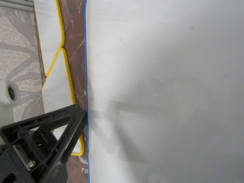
Depth-wise, along the approach, the whiteboard near (169,71) lies in front of the fingers by 1.6 inches.
Relative to where the jaws point in the wrist view, the whiteboard near (169,71) is 2.0 inches up.
Compared with the fingertips, the whiteboard near (169,71) sits off to the side by 1.6 inches right.
